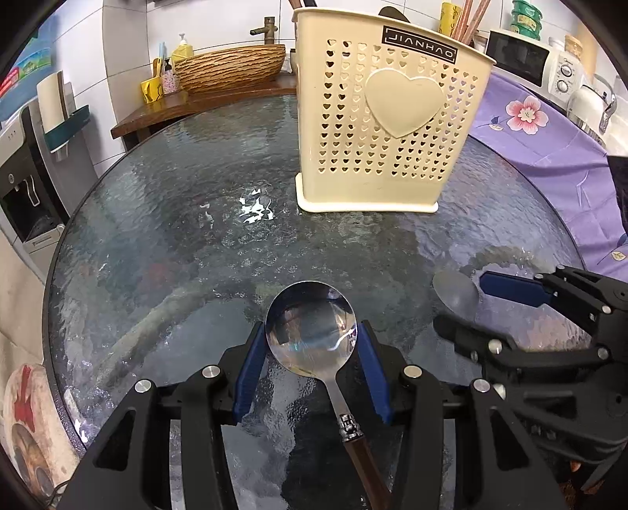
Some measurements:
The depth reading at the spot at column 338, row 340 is 11.7cm.
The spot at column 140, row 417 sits 4.7cm from the camera.
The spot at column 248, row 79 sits 55.7cm from the camera.
